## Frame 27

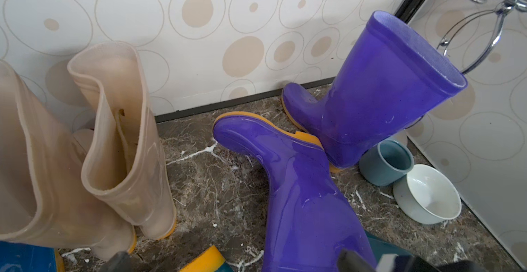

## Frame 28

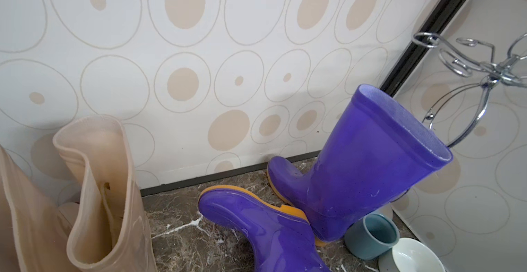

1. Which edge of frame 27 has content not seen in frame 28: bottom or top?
bottom
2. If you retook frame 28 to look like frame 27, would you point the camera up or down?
down
